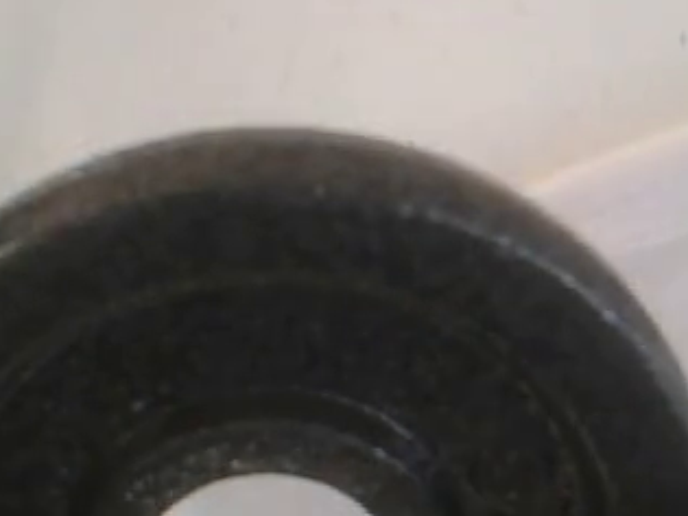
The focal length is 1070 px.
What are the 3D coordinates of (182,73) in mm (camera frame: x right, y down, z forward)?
(-40, -45, 263)

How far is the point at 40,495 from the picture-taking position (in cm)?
9.4

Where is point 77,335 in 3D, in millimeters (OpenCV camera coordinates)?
(-23, 7, 90)

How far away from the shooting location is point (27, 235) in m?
0.088

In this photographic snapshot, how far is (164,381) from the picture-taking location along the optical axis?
9.2cm

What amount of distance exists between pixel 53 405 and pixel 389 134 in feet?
0.544

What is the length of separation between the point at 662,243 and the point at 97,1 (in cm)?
14.6

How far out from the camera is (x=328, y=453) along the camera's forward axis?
3.78 inches

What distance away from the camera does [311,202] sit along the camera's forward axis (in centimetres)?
8.9

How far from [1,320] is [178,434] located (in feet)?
0.060

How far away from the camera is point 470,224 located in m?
0.091

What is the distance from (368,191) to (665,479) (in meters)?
0.037

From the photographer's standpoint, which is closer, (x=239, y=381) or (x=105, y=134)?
(x=239, y=381)

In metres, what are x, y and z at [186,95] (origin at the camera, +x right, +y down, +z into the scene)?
(-0.038, -0.040, 0.263)

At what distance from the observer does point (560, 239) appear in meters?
0.097

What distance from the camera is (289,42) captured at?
0.254 m

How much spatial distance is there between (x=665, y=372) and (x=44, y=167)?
21.0 centimetres

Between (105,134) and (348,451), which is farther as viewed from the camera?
(105,134)

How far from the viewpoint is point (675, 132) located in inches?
9.02

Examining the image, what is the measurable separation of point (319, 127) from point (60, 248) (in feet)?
0.554

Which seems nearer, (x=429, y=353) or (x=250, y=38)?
(x=429, y=353)
